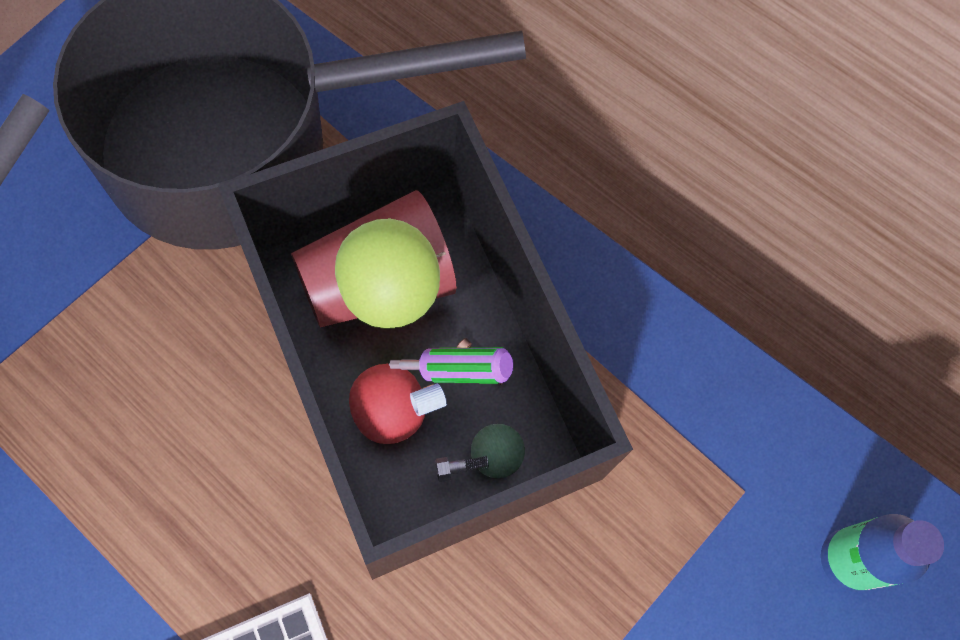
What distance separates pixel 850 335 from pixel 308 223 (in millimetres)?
557

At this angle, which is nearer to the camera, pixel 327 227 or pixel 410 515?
pixel 410 515

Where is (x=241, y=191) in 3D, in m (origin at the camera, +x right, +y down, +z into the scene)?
(-0.179, -0.096, 0.744)

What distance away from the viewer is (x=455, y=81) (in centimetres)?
114.3

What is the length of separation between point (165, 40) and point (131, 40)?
34 millimetres

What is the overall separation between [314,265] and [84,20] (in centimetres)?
26.9

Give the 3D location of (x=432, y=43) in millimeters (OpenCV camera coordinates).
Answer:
(-53, -309, 1110)

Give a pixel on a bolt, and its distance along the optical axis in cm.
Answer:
(458,466), 75.5 cm

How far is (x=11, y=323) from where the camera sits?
820mm

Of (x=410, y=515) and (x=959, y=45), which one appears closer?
(x=959, y=45)

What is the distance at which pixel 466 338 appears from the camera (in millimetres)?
827

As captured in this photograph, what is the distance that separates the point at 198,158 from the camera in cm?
87.4

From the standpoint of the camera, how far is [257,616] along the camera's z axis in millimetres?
744

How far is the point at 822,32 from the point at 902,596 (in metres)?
0.445

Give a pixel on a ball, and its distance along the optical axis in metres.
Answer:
(499, 450), 0.764 metres

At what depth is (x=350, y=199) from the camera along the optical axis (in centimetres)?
83.1

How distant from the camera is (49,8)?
5.849 ft

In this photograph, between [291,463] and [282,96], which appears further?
[282,96]

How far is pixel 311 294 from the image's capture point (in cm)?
76.3
